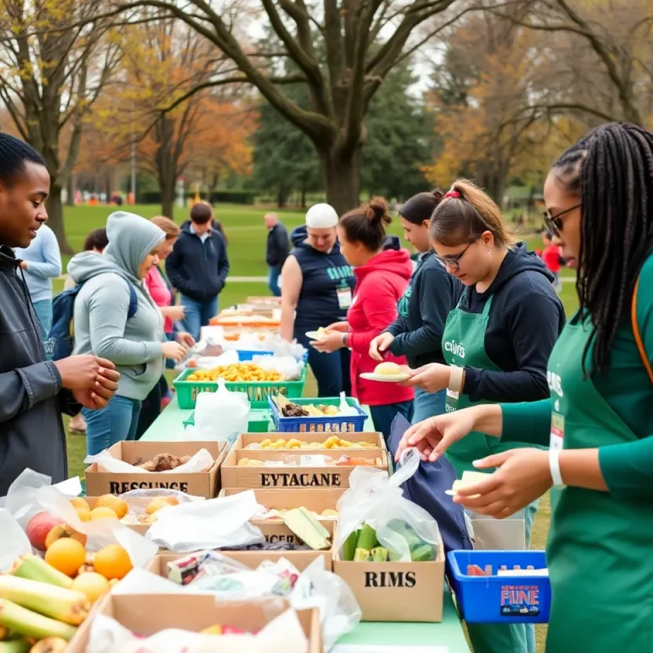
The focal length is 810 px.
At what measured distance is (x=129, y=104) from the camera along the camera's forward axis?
23.4 metres

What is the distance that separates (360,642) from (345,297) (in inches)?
167

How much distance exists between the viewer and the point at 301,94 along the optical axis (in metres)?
43.9

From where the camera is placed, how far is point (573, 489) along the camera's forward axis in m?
1.75

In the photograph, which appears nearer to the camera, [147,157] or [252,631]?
[252,631]

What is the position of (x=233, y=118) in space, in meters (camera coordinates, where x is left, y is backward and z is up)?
(4.24, -36.78, 9.42)

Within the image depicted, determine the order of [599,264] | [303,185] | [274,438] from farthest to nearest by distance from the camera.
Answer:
[303,185]
[274,438]
[599,264]

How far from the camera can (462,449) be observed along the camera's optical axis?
9.95 ft

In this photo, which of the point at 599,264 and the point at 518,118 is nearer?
the point at 599,264

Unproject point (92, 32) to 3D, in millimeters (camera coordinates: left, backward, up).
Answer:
(3285, -11391, 4127)

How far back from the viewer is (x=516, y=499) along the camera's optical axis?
1.70 metres

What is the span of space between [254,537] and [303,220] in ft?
135

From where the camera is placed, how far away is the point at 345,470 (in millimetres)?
2809

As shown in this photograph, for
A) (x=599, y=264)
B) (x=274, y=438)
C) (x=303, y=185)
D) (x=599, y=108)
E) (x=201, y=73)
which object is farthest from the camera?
(x=303, y=185)

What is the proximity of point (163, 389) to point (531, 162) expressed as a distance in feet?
101

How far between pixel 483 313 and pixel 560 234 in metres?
1.13

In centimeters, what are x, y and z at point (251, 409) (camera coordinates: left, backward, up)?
(42, -449, -46)

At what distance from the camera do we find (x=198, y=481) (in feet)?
9.09

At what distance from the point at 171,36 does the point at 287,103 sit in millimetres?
8698

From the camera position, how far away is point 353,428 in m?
3.64

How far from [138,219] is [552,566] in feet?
9.99

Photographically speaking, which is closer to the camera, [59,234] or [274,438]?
[274,438]

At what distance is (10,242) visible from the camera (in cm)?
250
